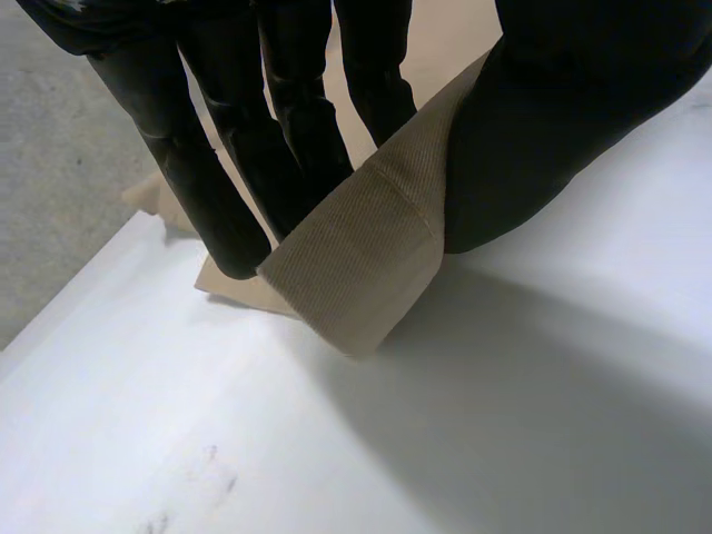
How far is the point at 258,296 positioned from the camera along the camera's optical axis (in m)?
0.257

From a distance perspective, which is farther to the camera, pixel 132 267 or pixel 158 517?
pixel 132 267

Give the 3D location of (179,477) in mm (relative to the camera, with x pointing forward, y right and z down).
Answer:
(197, -81, 94)

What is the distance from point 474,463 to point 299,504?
0.064 metres

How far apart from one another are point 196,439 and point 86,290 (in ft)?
1.394

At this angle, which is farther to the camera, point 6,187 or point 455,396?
point 6,187

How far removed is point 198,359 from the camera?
256 mm

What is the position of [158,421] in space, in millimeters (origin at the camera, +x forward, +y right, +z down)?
(239, -109, 83)

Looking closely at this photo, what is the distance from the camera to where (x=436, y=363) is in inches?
6.13

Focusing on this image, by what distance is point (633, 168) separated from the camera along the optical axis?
0.162 meters

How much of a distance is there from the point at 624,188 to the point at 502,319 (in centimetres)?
6.7

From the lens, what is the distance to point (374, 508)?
134mm

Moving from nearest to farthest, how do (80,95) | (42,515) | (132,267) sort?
(42,515) → (132,267) → (80,95)

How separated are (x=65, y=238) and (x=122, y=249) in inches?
5.47

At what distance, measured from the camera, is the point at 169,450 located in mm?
215

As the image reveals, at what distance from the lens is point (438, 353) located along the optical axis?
158 mm

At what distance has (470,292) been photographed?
168 mm
